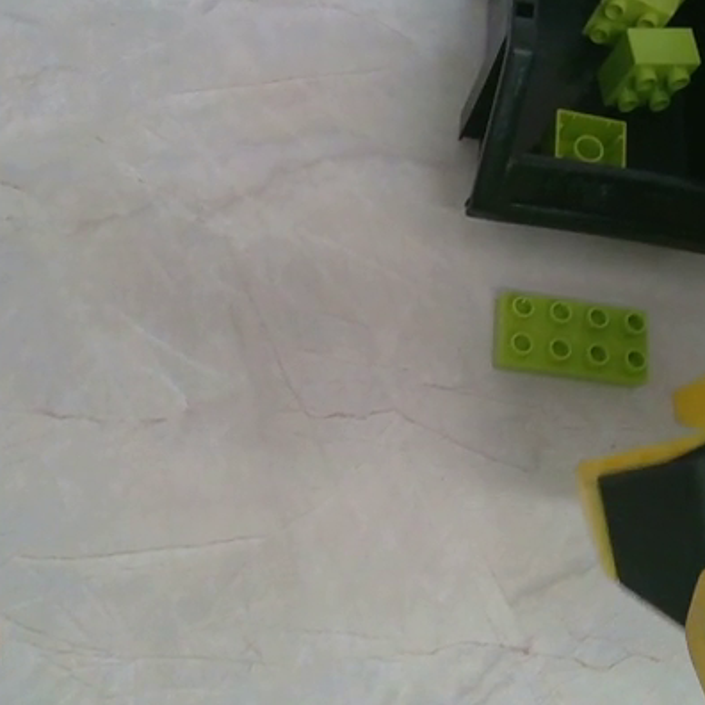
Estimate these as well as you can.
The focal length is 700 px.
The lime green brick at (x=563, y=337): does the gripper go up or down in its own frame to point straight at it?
Down
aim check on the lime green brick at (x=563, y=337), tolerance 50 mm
No
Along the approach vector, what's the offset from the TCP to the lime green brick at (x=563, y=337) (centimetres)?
19.6 cm
